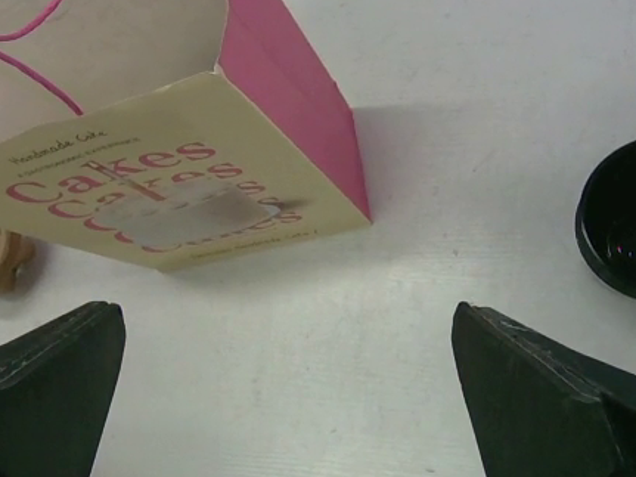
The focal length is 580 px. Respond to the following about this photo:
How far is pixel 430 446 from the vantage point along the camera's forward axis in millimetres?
444

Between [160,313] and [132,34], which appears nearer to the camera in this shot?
[132,34]

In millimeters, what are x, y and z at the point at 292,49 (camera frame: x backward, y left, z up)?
(-363, 16, 119)

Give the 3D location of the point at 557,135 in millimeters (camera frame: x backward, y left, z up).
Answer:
(-455, -185, 80)

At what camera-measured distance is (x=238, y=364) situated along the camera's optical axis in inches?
19.87

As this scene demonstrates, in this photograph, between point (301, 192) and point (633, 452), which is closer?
point (633, 452)

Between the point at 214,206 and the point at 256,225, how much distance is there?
0.058m

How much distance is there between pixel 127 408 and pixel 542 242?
38.6cm

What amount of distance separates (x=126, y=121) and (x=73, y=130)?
0.027 metres

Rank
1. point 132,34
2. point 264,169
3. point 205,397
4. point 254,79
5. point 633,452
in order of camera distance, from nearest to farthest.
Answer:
point 633,452
point 254,79
point 264,169
point 132,34
point 205,397

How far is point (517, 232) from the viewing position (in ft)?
1.481

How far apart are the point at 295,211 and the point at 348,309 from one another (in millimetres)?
103

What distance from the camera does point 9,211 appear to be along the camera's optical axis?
35.6 cm

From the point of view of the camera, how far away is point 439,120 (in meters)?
0.487

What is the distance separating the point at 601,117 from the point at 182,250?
0.346 metres

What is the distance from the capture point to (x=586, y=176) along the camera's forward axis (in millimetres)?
444

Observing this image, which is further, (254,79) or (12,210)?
(12,210)

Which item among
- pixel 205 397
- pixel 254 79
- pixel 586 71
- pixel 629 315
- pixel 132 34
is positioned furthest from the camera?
pixel 205 397

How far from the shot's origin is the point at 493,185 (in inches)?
18.25

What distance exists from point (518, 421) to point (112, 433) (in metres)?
0.497

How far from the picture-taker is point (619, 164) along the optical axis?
0.324 meters

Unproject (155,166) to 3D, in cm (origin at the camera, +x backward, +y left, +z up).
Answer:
(-32.4, 9.2, 4.1)

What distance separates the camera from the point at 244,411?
1.625 ft
